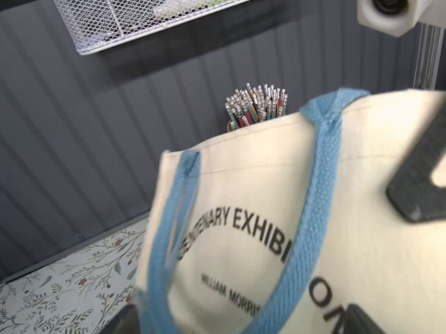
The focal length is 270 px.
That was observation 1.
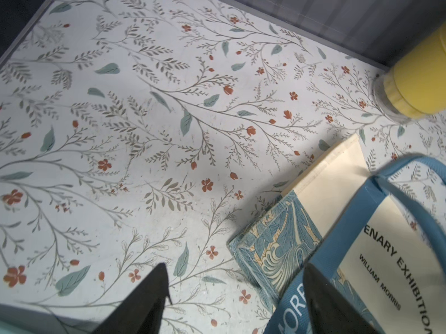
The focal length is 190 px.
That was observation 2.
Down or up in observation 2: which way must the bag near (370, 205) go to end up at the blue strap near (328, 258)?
down
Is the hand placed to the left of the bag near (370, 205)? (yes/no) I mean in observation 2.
yes
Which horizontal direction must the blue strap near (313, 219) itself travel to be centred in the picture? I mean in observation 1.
left
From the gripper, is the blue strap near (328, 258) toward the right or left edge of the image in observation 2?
right
